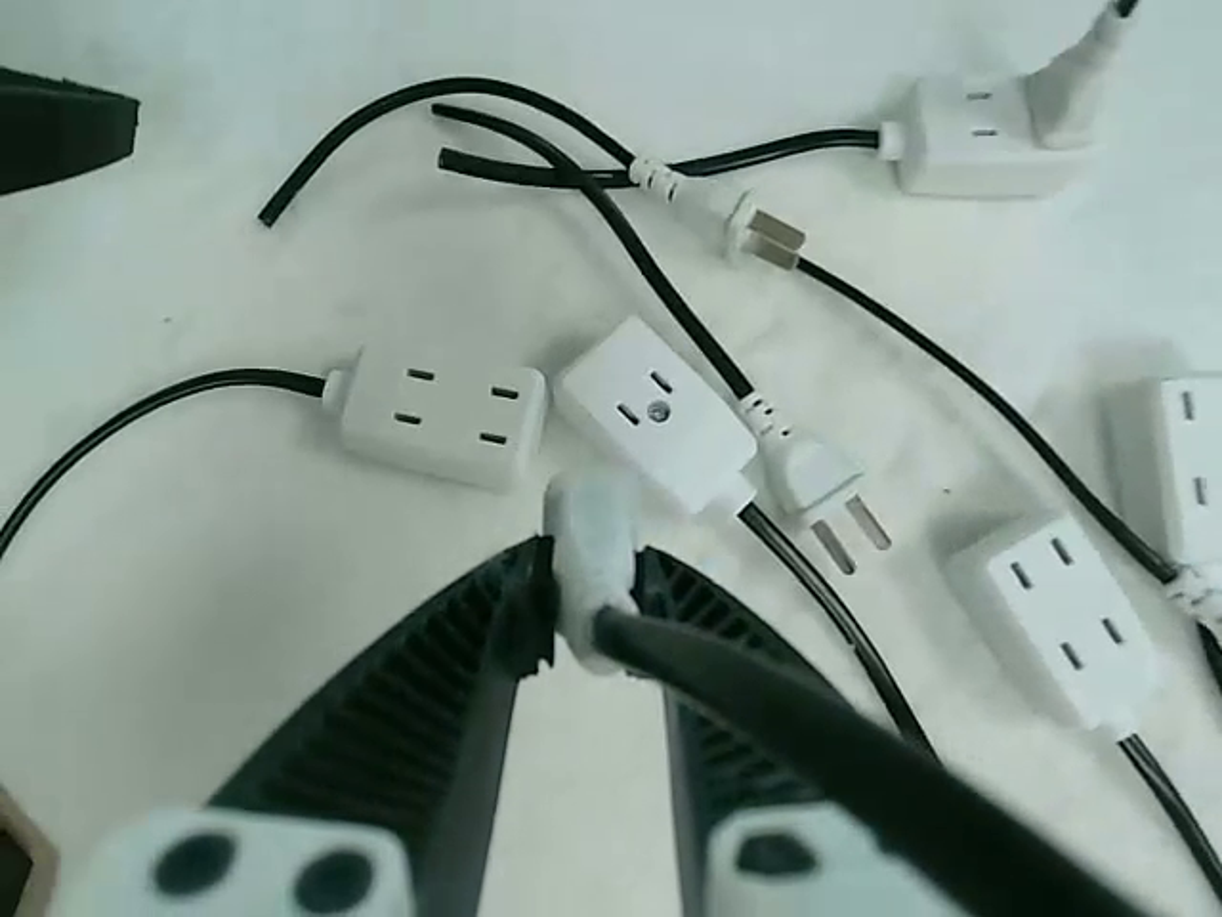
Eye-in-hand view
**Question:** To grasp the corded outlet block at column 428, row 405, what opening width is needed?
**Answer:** Approximately 3.1 cm.

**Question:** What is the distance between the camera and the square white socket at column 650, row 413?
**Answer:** Approximately 21.7 cm.

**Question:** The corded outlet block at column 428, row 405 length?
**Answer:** Approximately 5.8 cm.

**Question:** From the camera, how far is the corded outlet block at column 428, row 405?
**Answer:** Approximately 22.4 cm.

